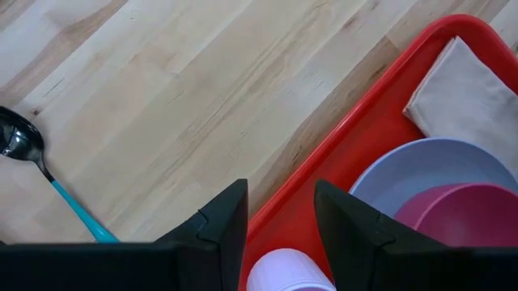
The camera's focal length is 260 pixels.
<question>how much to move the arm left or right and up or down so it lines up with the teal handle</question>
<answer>7.0 inches to the left; 4.7 inches down</answer>
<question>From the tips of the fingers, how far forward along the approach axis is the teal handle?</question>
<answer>5.1 inches</answer>
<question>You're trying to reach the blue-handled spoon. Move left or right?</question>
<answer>left</answer>
